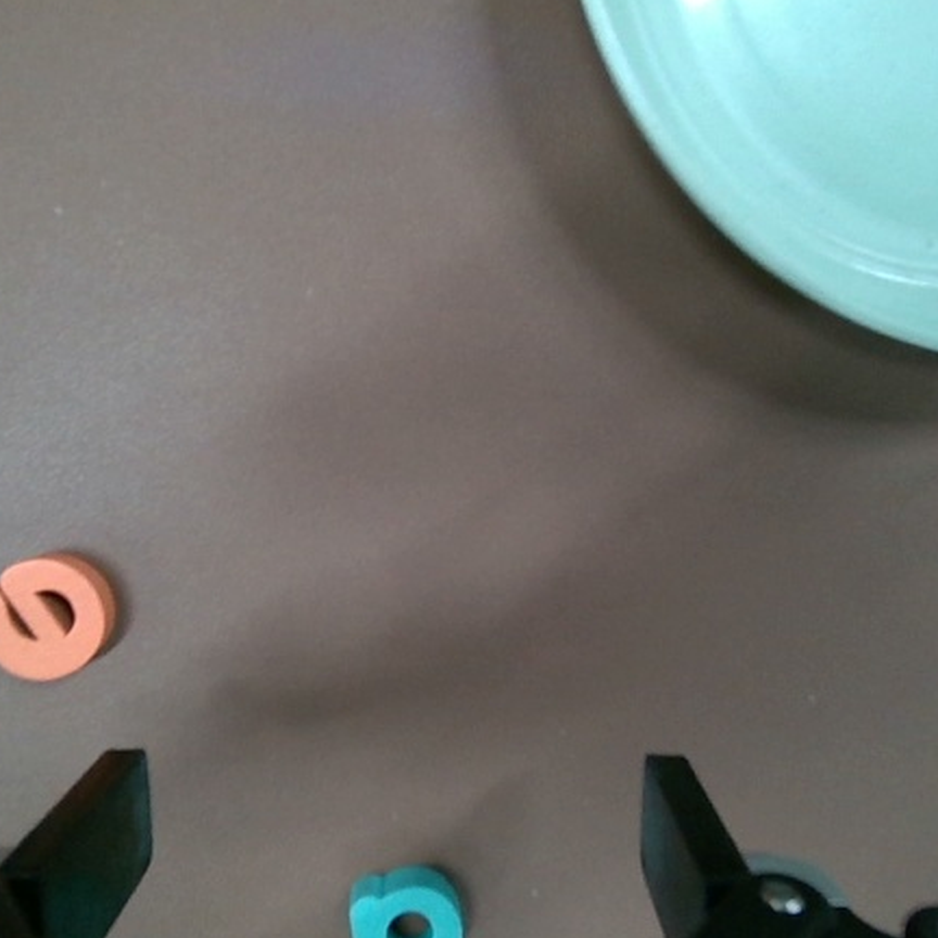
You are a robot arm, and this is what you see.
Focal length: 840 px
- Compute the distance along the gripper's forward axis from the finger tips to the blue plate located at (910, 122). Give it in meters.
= 0.035
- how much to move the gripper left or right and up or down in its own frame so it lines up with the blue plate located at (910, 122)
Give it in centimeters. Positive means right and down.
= (+11.1, -13.3)
